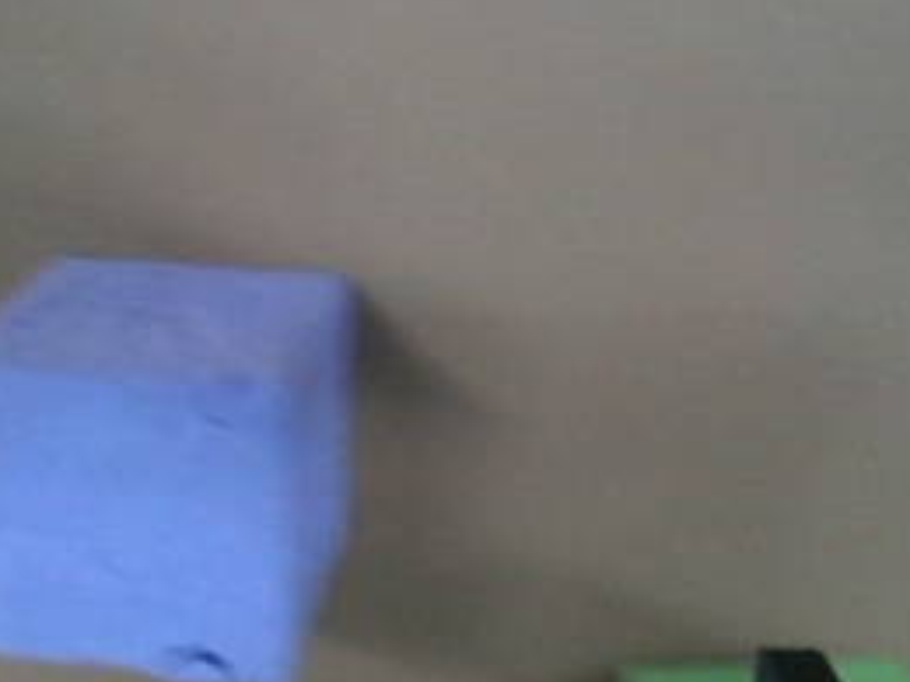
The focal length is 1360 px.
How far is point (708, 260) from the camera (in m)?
0.269
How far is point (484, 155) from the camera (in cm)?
26.8
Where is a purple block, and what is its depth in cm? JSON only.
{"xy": [138, 417], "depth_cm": 22.4}
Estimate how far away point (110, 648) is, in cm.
23.7
